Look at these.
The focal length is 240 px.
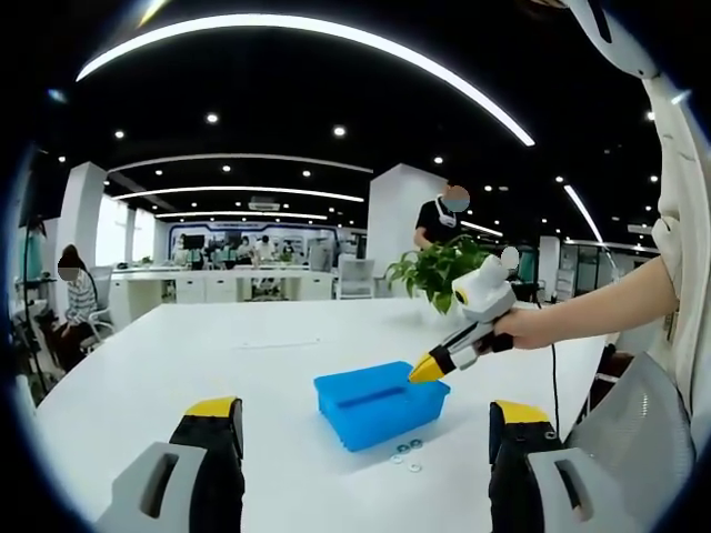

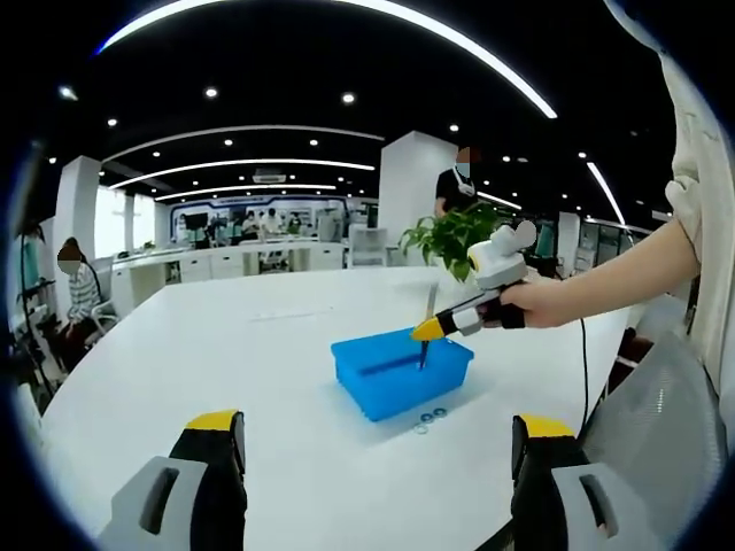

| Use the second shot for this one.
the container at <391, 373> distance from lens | 352 mm |
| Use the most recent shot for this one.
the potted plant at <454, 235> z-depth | 724 mm |
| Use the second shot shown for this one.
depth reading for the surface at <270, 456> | 186 mm |
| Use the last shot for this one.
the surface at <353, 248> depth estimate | 3032 mm |
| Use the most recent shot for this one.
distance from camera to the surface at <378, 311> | 628 mm |
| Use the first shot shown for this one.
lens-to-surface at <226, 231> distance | 4816 mm |
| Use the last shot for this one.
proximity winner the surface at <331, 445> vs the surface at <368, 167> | the surface at <331, 445> |
